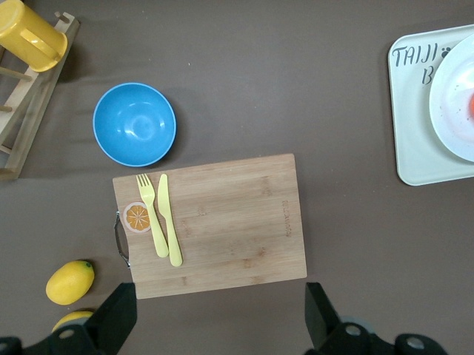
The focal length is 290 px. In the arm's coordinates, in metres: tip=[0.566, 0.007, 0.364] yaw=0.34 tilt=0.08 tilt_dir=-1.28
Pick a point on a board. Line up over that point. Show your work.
Board: pixel (222, 221)
Going straight down, the gripper lands at: (234, 182)
Gap right in the picture ≈ -0.023 m
Gap up in the picture ≈ -0.072 m
Picture right, in the arm's axes = (cos(yaw), sin(yaw)) = (cos(0.34), sin(0.34)) = (0.943, 0.333)
Picture up, in the arm's axes = (-sin(yaw), cos(yaw)) = (-0.333, 0.943)
Move = gap right · picture right + gap up · picture up = -0.023 · (0.943, 0.333) + (-0.072) · (-0.333, 0.943) = (0.002, -0.076) m
Target = tip + move = (0.566, 0.007) + (0.002, -0.076) = (0.568, -0.069) m
Distance to move = √(0.002² + (-0.076)²) = 0.076 m
Lined up already (within 0.02 m)? 0.076 ≥ 0.02, so no
